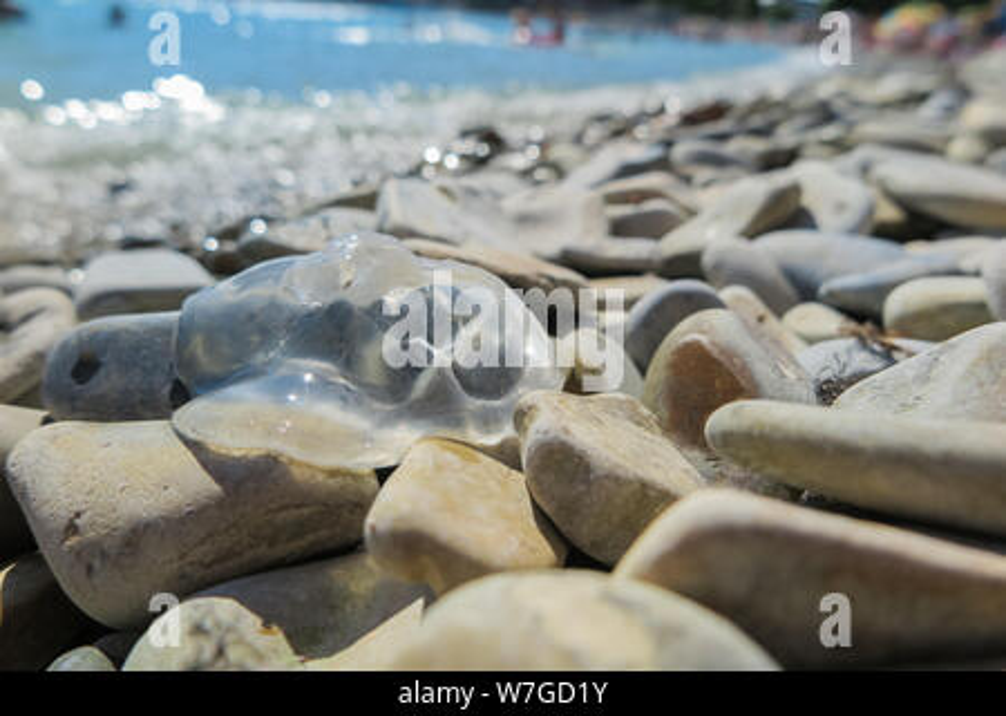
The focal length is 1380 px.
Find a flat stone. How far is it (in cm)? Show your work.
Location: (575, 629)
Opposite edges: (423, 625), (772, 661)
Size in the image = √((772 - 423)² + (661 - 625)²) = 351 px
True size ≈ 5.5 cm
Distance = focal length · true size / size in the image = 1380 · 5.5 / 351 = 21.6 cm
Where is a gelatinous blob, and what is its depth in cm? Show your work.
Location: (356, 354)
Opposite edges: (177, 368), (548, 345)
Size in the image = √((548 - 177)² + (368 - 345)²) = 372 px
True size ≈ 8.5 cm
Distance = focal length · true size / size in the image = 1380 · 8.5 / 372 = 31.5 cm
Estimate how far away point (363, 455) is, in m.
0.296
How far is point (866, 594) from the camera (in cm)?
22.8
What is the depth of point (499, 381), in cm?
31.3
